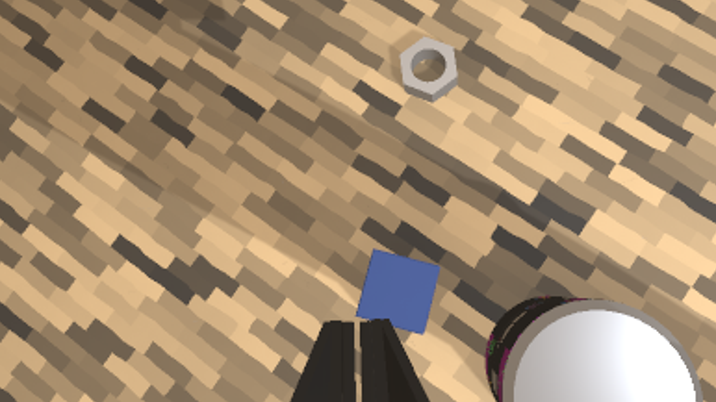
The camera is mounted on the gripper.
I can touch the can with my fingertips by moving 9.0 cm to the right, 10.3 cm down and 9.0 cm forward.
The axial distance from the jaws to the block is 18.2 cm.
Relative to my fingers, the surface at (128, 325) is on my left.
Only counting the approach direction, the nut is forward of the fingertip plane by 28.4 cm.
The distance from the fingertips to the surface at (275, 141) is 28.8 cm.
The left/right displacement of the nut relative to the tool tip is 4.5 cm to the right.
